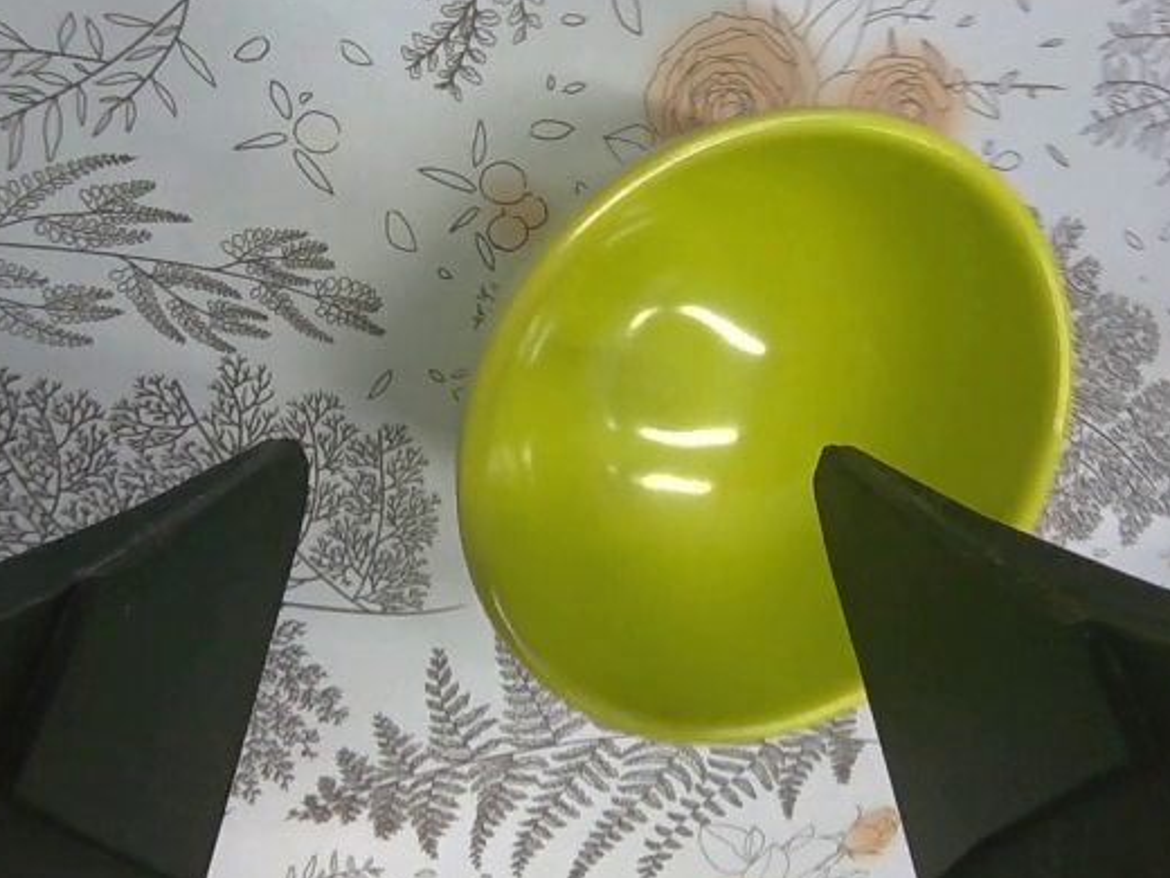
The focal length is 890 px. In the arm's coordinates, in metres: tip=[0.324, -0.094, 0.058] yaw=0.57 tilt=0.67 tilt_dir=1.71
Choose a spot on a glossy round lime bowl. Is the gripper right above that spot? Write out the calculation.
Glossy round lime bowl: pixel (802, 282)
Spot straight below the gripper: (525, 424)
Gap right in the picture ≈ 0.056 m
Gap up in the picture ≈ 0.025 m
Picture right, in the arm's axes = (cos(yaw), sin(yaw)) = (cos(0.57), sin(0.57)) = (0.842, 0.540)
Picture up, in the arm's axes = (-sin(yaw), cos(yaw)) = (-0.540, 0.842)
Move = gap right * picture right + gap up * picture up = 0.056 * (0.842, 0.540) + 0.025 * (-0.540, 0.842) = (0.034, 0.051) m
Goal = tip + move = (0.324, -0.094) + (0.034, 0.051) = (0.358, -0.043) m
Distance to move = sqrt(0.034^2 + 0.051^2) = 0.061 m
Lined up (within 0.02 m)? 0.061 >= 0.02, so no
